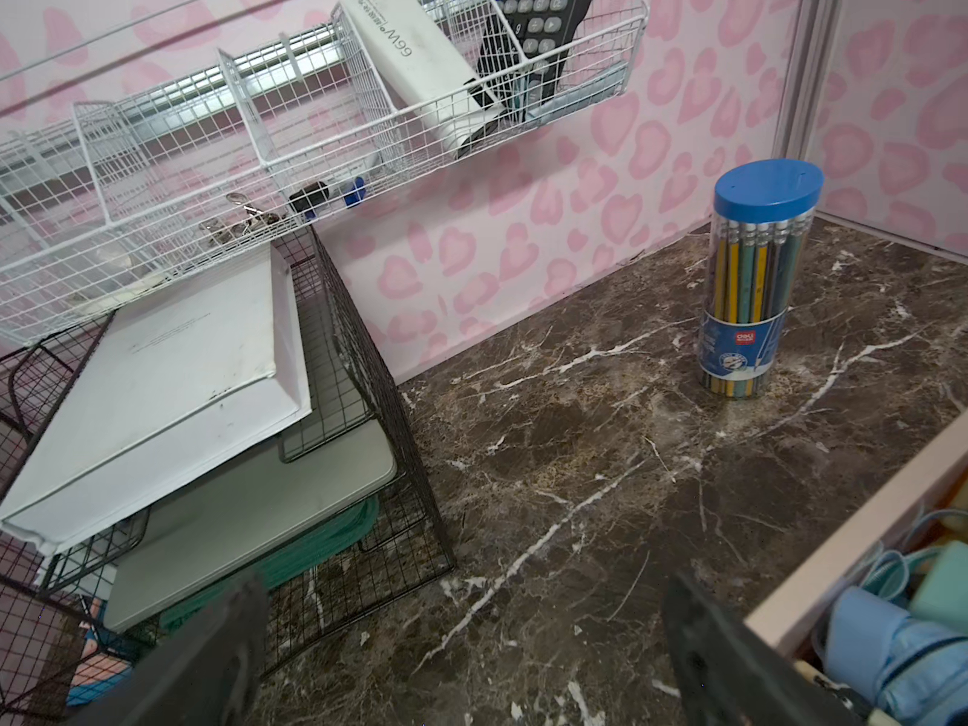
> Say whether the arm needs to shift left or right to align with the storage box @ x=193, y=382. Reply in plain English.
For alignment with the storage box @ x=193, y=382, the direction of travel is left.
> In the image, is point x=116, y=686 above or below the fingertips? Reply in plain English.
Point x=116, y=686 appears below the fingertips in the image.
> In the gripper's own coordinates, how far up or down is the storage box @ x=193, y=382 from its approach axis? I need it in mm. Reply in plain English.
The up/down move of the end effector in its own frame that lines it up with the storage box @ x=193, y=382 is 40 millimetres down.
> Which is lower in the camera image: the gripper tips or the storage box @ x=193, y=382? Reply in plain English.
The gripper tips are lower in the camera image.
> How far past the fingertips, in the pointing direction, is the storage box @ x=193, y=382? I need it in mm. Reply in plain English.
Along the tool axis, the storage box @ x=193, y=382 sits beyond the tool tip by 165 millimetres.
